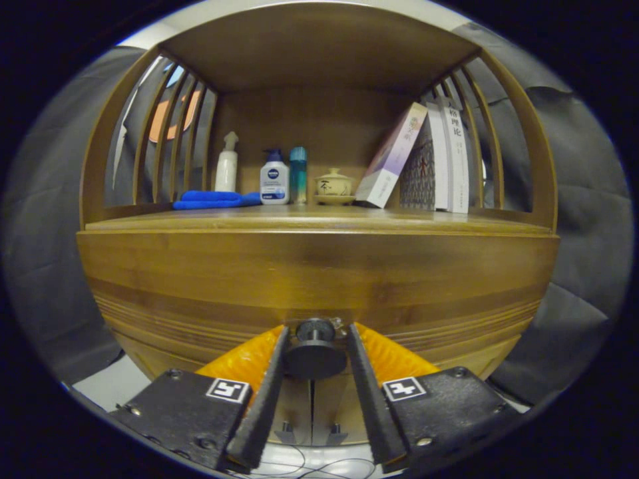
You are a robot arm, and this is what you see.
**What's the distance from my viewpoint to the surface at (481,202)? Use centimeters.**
26.7

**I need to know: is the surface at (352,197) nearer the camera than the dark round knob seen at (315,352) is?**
no

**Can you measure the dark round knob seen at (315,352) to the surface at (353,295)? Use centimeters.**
5.3

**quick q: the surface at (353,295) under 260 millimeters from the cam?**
yes

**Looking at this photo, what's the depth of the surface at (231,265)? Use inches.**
5.3

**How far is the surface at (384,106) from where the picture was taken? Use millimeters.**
417

